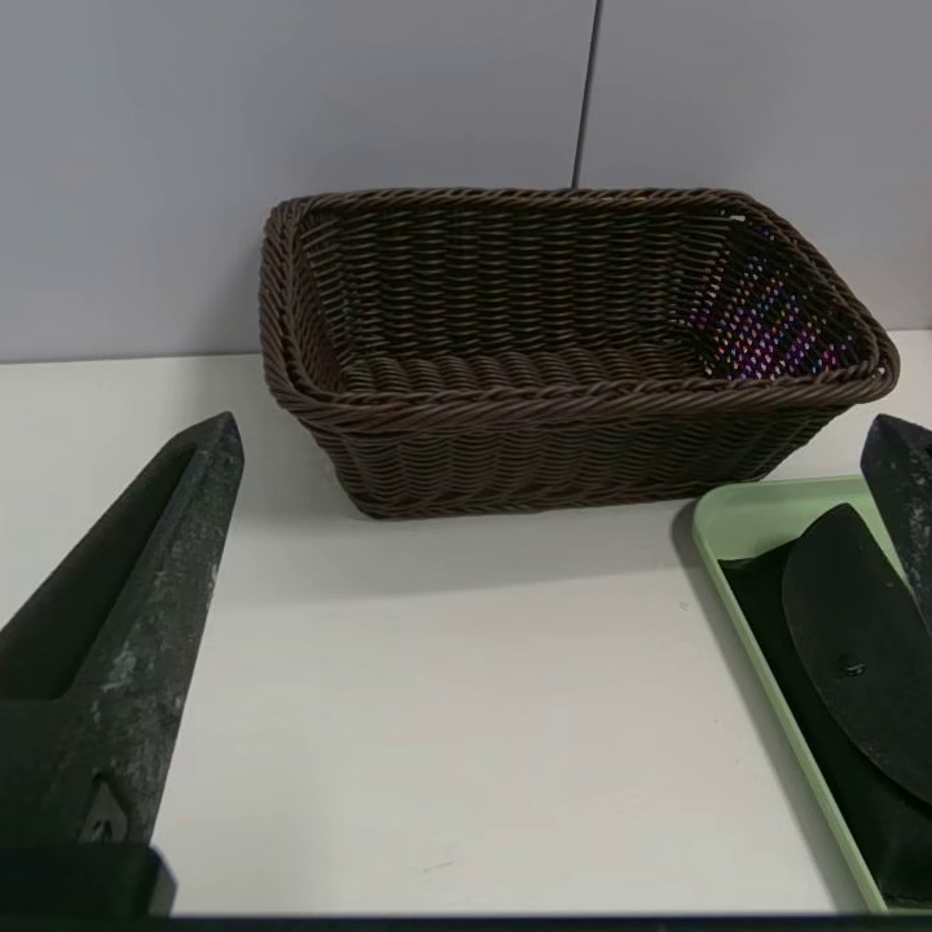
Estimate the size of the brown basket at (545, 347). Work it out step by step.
Actual span ≈ 29.6 cm
Edges: (264, 360), (879, 326)
Apparent span = √((879 - 264)² + (360 - 326)²) = 616 px
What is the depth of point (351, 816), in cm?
31.5
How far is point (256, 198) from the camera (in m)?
0.472
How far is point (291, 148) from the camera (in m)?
0.458
